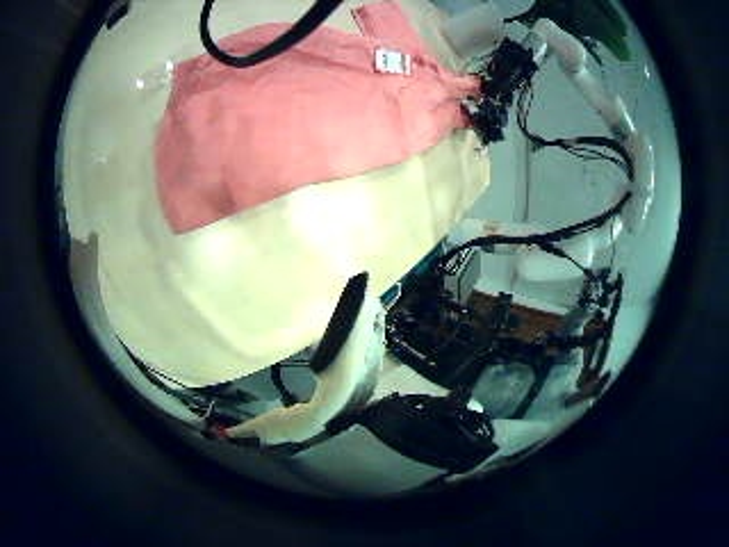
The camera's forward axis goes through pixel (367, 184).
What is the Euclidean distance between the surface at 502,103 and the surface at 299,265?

52.8 centimeters

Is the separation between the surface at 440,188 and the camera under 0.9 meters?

yes

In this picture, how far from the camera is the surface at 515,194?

94.8 centimeters

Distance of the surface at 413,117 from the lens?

30.2 centimeters

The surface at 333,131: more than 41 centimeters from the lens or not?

no

